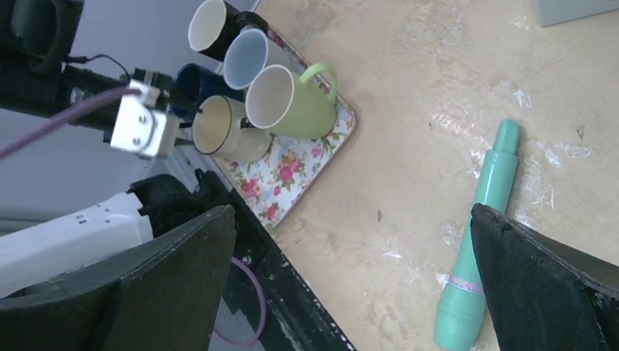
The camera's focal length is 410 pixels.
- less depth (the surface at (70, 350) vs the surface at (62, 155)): the surface at (70, 350)
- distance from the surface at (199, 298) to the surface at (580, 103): 40.0 cm
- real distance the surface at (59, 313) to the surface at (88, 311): 0.8 cm
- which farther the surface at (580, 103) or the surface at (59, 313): the surface at (580, 103)
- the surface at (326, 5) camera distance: 61.6 cm
